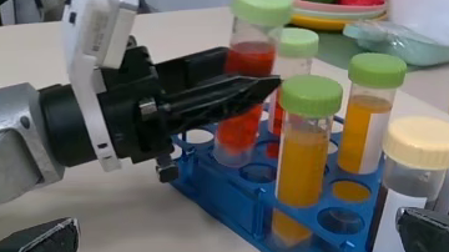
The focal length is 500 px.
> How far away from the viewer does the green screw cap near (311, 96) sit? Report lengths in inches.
about 10.6 inches
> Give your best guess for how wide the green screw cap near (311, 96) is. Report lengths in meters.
about 0.033 meters
